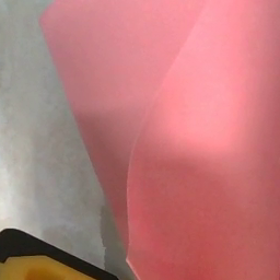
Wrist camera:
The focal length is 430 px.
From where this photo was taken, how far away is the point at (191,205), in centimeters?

It's 10.8 centimeters away.

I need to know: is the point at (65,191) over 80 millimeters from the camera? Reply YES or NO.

YES.

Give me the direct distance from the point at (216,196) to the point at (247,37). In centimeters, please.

It's about 3.7 centimeters.

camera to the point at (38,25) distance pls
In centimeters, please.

It's roughly 15.6 centimeters from the lens.

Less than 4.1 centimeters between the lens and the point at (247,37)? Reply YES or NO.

NO.

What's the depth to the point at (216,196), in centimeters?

Estimated at 10.2 centimeters.

